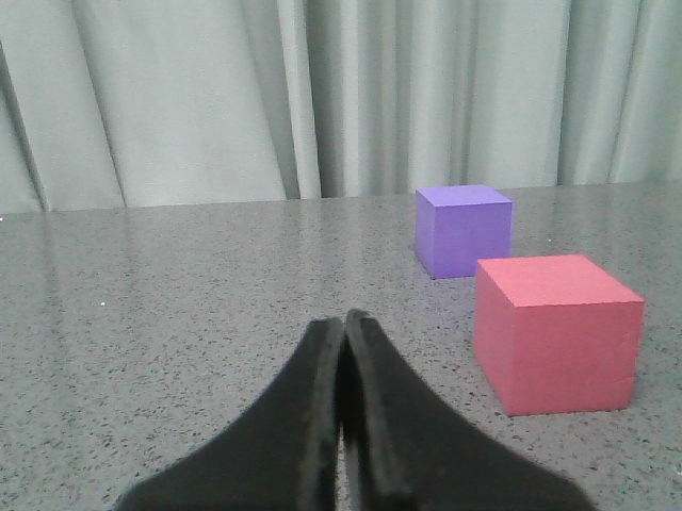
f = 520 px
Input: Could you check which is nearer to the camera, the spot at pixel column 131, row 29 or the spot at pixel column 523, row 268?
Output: the spot at pixel column 523, row 268
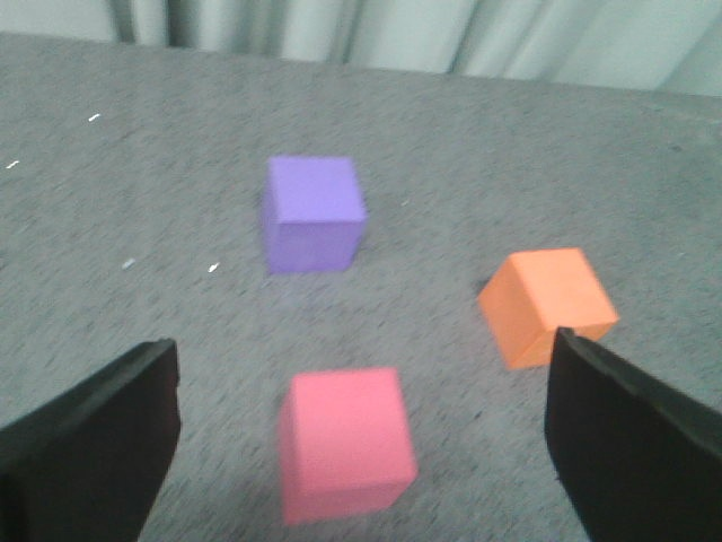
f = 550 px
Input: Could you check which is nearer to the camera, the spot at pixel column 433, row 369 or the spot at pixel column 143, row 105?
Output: the spot at pixel column 433, row 369
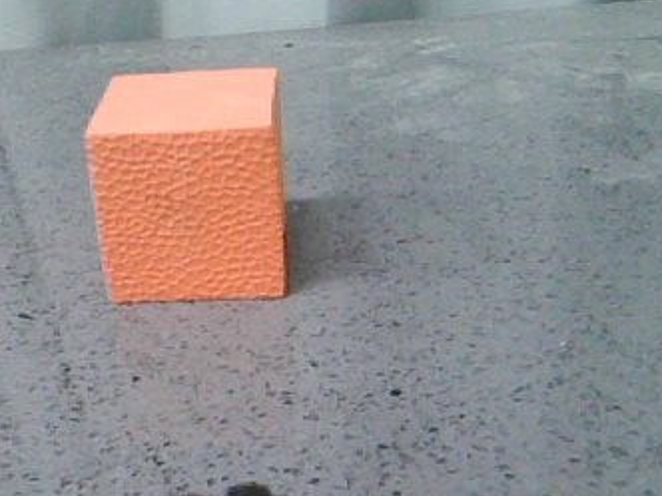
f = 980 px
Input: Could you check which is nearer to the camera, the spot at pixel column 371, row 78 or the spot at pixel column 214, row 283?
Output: the spot at pixel column 214, row 283
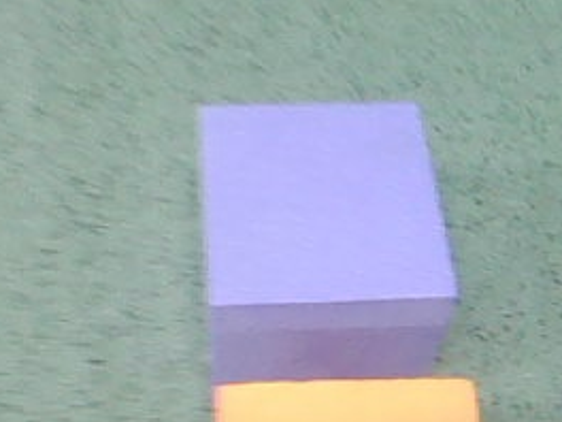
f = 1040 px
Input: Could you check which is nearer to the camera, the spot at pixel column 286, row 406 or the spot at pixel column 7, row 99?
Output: the spot at pixel column 286, row 406
